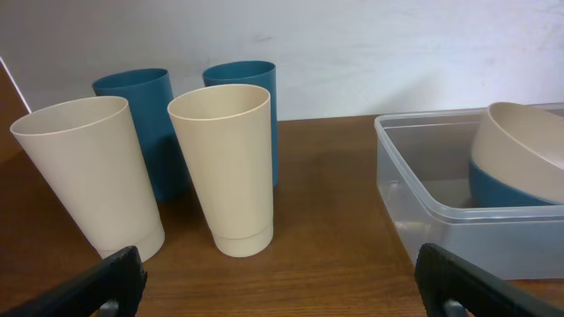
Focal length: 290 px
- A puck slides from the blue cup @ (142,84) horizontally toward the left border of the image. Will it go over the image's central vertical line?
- No.
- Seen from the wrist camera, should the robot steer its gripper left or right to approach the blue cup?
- Left.
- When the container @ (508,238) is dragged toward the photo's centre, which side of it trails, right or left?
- Right.
